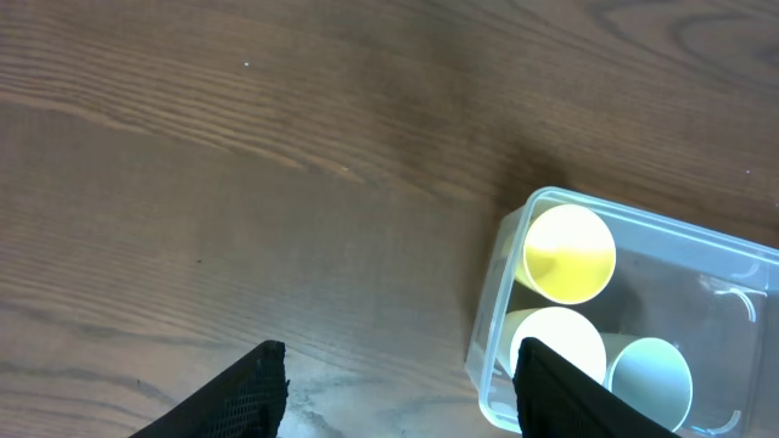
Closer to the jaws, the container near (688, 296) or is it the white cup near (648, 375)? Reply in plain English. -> Between the white cup near (648, 375) and the container, the end-of-arm tool is nearest to the white cup.
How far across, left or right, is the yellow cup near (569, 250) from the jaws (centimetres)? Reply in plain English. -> Lining my fingers up with the yellow cup near (569, 250) takes a sideways move of 14.7 centimeters to the right.
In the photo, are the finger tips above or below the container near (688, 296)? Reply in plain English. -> In the photo, the finger tips are below the container near (688, 296).
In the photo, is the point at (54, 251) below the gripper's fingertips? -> No.
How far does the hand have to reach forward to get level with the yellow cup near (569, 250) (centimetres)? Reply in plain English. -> The axial distance from the jaws to the yellow cup near (569, 250) is 21.4 centimeters.
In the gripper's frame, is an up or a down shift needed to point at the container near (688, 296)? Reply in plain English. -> For pointing at the container near (688, 296), the required vertical shift in the gripper's own frame is down.
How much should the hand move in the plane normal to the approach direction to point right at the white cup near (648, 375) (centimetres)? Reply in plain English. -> To line the gripper up with the white cup near (648, 375) in its own frame, it should move 21.6 centimeters to the right and 19.1 centimeters down.
